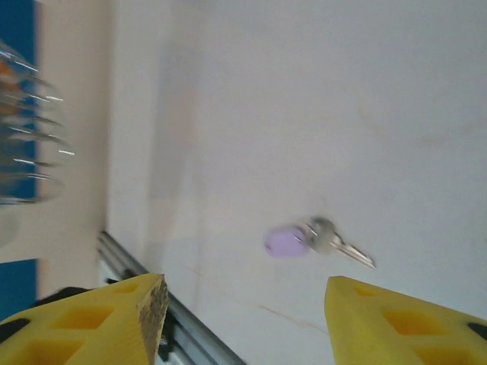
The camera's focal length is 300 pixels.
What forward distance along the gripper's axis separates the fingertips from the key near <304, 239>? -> ~11.7 cm
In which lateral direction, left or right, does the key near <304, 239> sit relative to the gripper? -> Right
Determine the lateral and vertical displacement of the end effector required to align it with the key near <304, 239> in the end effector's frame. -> Right: 4.6 cm and down: 7.0 cm
